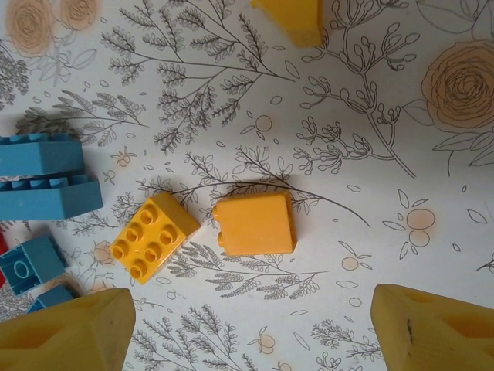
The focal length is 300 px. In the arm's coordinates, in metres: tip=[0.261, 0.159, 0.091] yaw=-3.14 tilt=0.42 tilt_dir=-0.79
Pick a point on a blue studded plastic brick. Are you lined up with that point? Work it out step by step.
Blue studded plastic brick: at (33, 154)
Going straight down, the gripper lands at: (289, 236)
Offset right in the image ≈ -0.148 m
Offset up in the image ≈ 0.043 m
Image right, in the arm's axes = (cos(yaw), sin(yaw)) = (cos(-3.14), sin(-3.14)) = (-1.000, -0.002)
Image up, in the arm's axes = (-sin(yaw), cos(yaw)) = (0.002, -1.000)
Move = offset right · image right + offset up · image up = -0.148 · (-1.000, -0.002) + 0.043 · (0.002, -1.000) = (0.148, -0.043) m
Goal = tip + move = (0.261, 0.159) + (0.148, -0.043) = (0.409, 0.116) m
Distance to move = √(0.148² + (-0.043)²) = 0.154 m
Lined up (within 0.02 m)? 0.154 ≥ 0.02, so no
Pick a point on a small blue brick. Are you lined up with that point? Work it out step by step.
Small blue brick: at (59, 199)
Going straight down, the gripper lands at: (289, 236)
Offset right in the image ≈ -0.133 m
Offset up in the image ≈ 0.017 m
Image right, in the arm's axes = (cos(yaw), sin(yaw)) = (cos(-3.14), sin(-3.14)) = (-1.000, -0.002)
Image up, in the arm's axes = (-sin(yaw), cos(yaw)) = (0.002, -1.000)
Move = offset right · image right + offset up · image up = -0.133 · (-1.000, -0.002) + 0.017 · (0.002, -1.000) = (0.133, -0.017) m
Goal = tip + move = (0.261, 0.159) + (0.133, -0.017) = (0.394, 0.142) m
Distance to move = √(0.133² + (-0.017)²) = 0.134 m
Lined up (within 0.02 m)? 0.134 ≥ 0.02, so no
